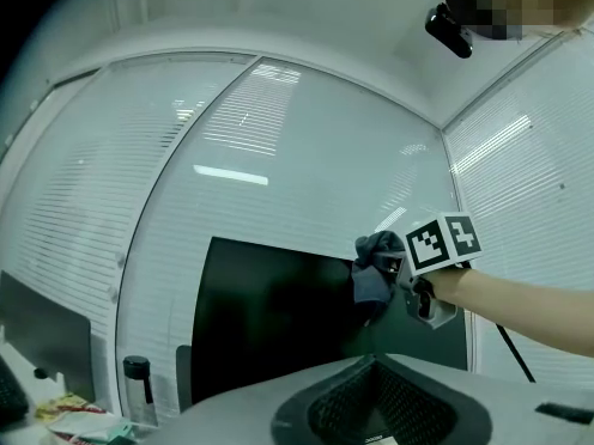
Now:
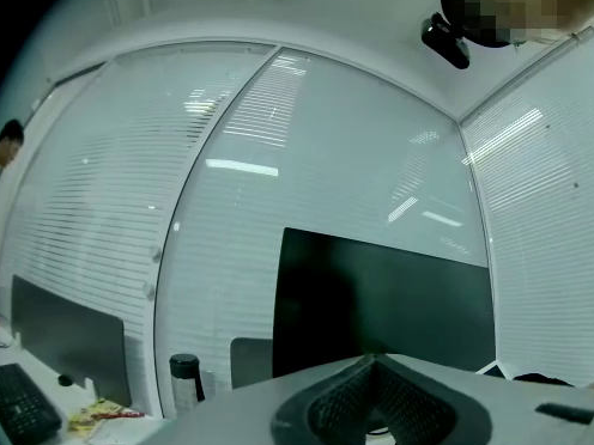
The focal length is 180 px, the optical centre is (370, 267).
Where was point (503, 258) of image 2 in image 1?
[485, 268]
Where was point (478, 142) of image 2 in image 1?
[461, 149]
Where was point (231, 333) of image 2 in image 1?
[182, 340]
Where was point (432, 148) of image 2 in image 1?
[410, 155]
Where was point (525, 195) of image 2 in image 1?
[508, 200]
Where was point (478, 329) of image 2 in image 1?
[444, 348]
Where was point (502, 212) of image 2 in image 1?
[484, 219]
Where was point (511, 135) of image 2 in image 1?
[494, 139]
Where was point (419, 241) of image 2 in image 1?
hidden
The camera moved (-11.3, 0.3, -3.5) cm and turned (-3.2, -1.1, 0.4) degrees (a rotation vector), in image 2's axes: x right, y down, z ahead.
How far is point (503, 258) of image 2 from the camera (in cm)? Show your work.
In image 1: (485, 268)
Lens distortion: too large to triangulate
Depth ≈ 79.7 cm
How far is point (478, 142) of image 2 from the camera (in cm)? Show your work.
In image 1: (461, 149)
Lens distortion: too large to triangulate
Depth ≈ 93.8 cm
